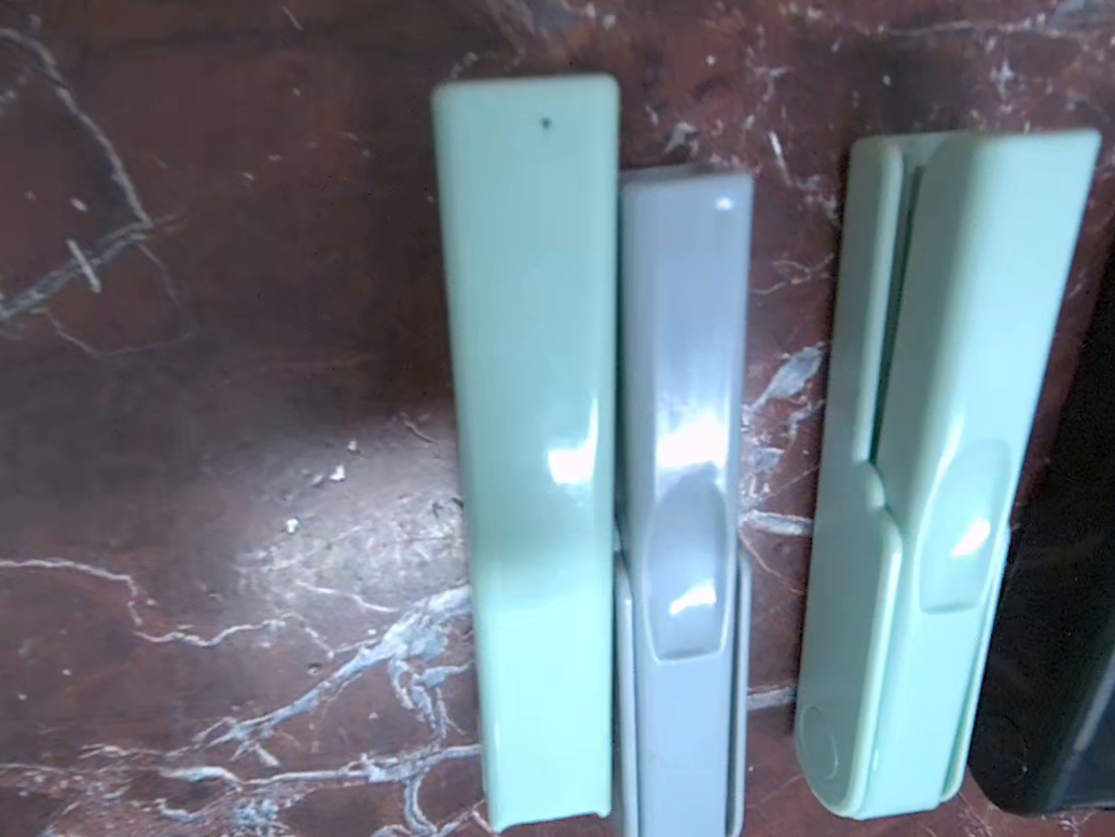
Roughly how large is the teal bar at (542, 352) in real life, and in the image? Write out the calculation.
True size: about 13.2 cm
Endpoints: (524, 79), (574, 814)
Apparent size = sqrt((574 - 524)^2 + (814 - 79)^2) = 737 px
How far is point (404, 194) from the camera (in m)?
0.139
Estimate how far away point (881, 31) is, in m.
0.139
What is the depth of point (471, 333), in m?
0.116
